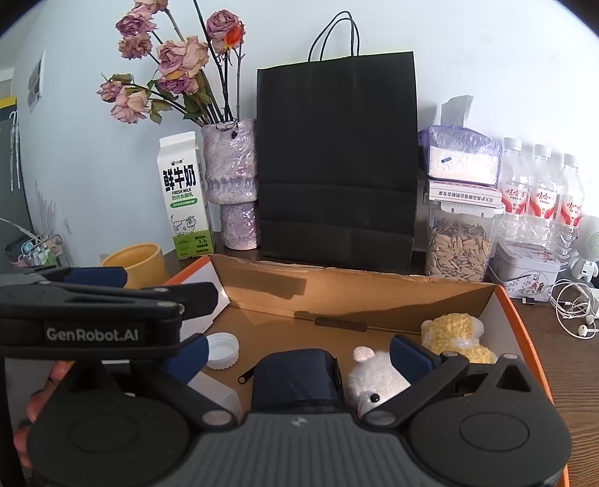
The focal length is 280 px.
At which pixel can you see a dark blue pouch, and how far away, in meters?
(295, 378), 0.199 meters

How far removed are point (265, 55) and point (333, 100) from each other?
0.23m

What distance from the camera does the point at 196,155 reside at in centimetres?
43.1

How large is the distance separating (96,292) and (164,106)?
0.47m

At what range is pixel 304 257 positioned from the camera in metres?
0.47

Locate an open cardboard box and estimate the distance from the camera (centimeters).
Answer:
(374, 292), 27.5 centimeters

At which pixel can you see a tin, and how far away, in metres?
[524,271], 0.298 metres

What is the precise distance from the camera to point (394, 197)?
36.2 cm

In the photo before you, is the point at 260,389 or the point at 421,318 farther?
the point at 421,318

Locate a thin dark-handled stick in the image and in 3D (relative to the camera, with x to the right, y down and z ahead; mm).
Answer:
(338, 324), at (42, 59, 300)

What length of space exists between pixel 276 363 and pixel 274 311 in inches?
4.38

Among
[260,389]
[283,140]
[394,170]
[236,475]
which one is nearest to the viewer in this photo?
[236,475]

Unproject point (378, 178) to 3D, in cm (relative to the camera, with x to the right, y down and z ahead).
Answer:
(10.9, -12.6, 36.1)

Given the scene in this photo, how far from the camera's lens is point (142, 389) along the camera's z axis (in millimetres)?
71

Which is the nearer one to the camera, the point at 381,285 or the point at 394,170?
the point at 381,285

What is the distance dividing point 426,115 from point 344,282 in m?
0.34

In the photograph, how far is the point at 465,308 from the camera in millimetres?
247

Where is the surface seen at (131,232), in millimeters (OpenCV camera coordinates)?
(-594, -132, 848)

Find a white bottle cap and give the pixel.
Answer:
(223, 351)

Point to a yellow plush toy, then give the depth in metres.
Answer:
(454,333), 0.198 metres

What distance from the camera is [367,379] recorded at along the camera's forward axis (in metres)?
0.18

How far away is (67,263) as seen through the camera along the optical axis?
1300mm

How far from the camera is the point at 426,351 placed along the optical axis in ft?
0.33
